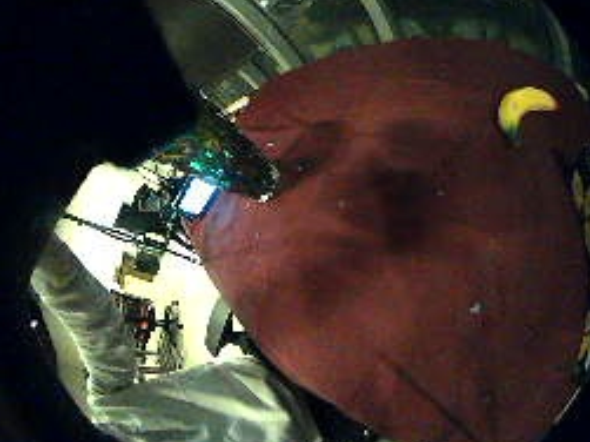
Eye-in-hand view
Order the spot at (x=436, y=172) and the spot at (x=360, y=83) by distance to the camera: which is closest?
spot at (x=436, y=172)
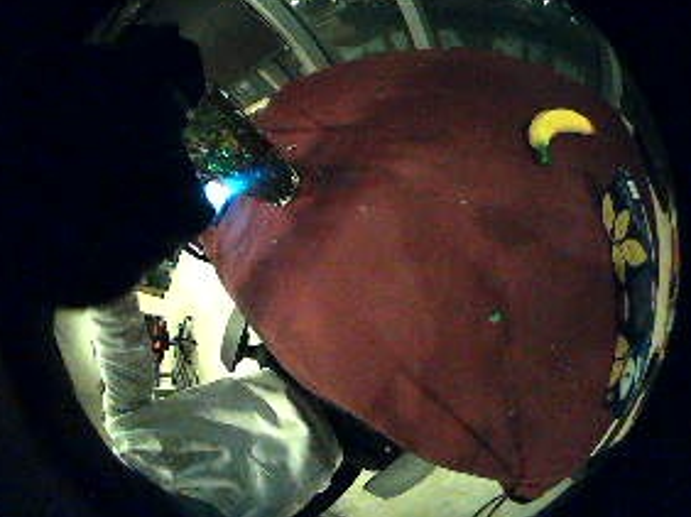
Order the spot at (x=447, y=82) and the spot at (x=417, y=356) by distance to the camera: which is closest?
spot at (x=417, y=356)
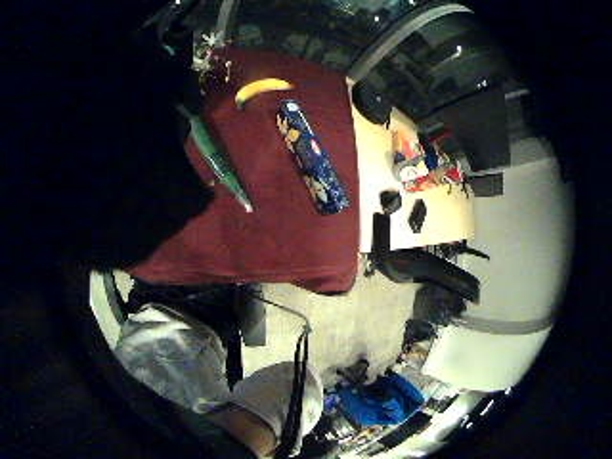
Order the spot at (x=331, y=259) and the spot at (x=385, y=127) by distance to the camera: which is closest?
spot at (x=331, y=259)
